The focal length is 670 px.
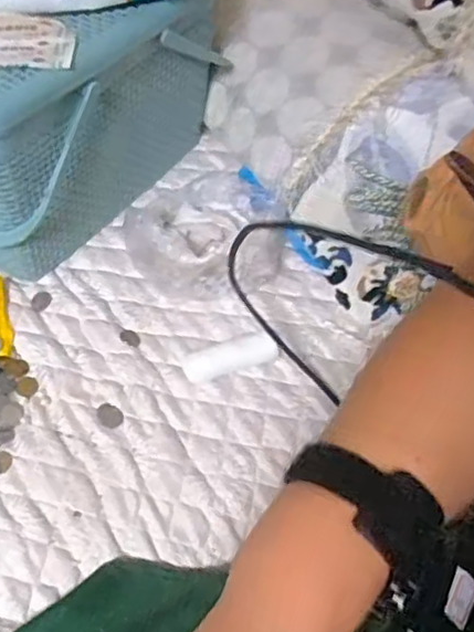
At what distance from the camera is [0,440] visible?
0.528 meters

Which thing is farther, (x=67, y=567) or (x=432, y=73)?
(x=432, y=73)

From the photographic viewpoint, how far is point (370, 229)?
618 mm

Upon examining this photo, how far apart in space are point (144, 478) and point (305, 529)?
25.7 centimetres

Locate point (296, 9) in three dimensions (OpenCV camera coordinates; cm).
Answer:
(5.3, -30.5, 71.3)

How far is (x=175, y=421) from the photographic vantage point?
0.556m

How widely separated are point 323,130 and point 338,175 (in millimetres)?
46

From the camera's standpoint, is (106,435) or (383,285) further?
(383,285)

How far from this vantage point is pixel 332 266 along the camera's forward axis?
0.638 metres

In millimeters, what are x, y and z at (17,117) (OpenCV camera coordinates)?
(-163, -146, 483)

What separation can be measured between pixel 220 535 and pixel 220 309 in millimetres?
210

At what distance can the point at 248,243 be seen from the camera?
61.9cm

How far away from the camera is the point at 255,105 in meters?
0.691

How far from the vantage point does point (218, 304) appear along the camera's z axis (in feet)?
2.078

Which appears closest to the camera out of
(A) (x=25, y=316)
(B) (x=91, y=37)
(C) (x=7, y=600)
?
(C) (x=7, y=600)

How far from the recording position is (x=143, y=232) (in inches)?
23.02

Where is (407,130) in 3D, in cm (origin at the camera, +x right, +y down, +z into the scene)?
(14.3, -16.2, 64.0)

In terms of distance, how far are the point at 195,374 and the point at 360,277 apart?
169mm

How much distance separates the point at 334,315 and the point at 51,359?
257 millimetres

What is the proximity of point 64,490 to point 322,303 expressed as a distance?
286 mm

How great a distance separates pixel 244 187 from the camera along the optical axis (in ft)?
2.208

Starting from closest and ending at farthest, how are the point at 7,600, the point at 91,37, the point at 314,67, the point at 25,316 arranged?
the point at 7,600
the point at 91,37
the point at 25,316
the point at 314,67

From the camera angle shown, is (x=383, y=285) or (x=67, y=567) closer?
(x=67, y=567)
